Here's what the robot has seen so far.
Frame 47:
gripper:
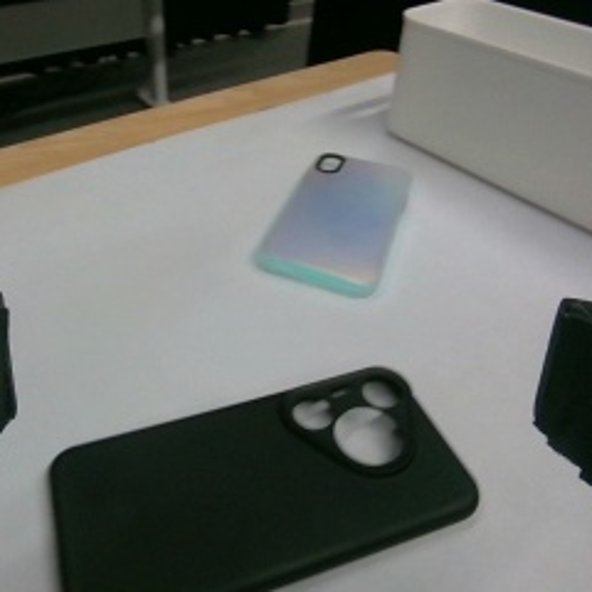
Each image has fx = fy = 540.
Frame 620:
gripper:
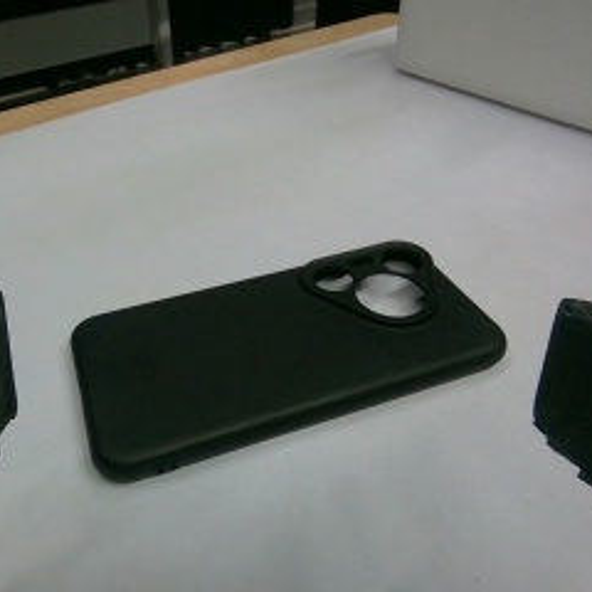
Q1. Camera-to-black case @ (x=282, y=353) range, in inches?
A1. 8.0

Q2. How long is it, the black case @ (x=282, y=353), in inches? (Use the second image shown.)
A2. 6.3

